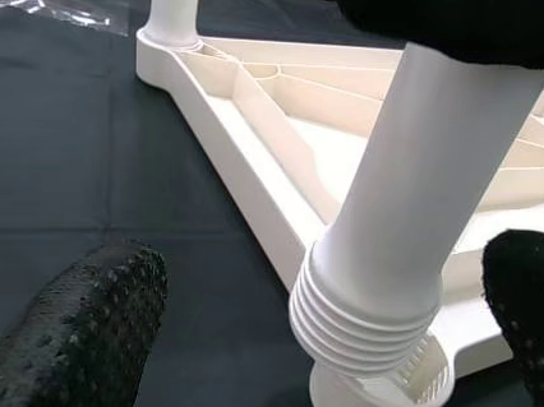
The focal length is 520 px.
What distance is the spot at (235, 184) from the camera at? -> The camera is 11.5 in from the spot at (235, 184).
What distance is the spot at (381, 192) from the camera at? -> The camera is 5.3 in from the spot at (381, 192).
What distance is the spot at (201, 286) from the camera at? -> The camera is 9.3 in from the spot at (201, 286).
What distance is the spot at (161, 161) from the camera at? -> The camera is 12.3 in from the spot at (161, 161).
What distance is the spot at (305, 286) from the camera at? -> The camera is 6.4 in from the spot at (305, 286).
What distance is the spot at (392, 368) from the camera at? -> The camera is 6.4 in from the spot at (392, 368).
